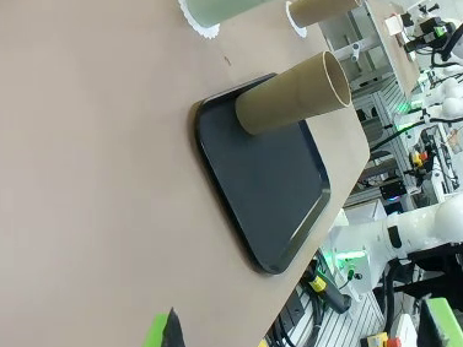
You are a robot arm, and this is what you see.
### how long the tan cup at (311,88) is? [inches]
6.8 in

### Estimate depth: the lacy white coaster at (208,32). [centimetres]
66.2 cm

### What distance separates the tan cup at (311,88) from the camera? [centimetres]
59.4 cm

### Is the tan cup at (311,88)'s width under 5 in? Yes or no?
Yes

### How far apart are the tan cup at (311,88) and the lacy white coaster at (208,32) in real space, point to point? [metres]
0.196 m

